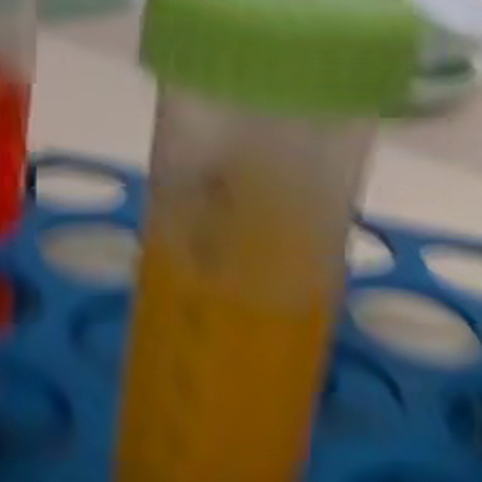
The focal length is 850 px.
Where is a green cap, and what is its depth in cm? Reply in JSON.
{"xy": [270, 43], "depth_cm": 8.9}
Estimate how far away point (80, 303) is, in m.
0.164
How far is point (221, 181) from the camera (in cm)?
9.8
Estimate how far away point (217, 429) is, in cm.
10.4
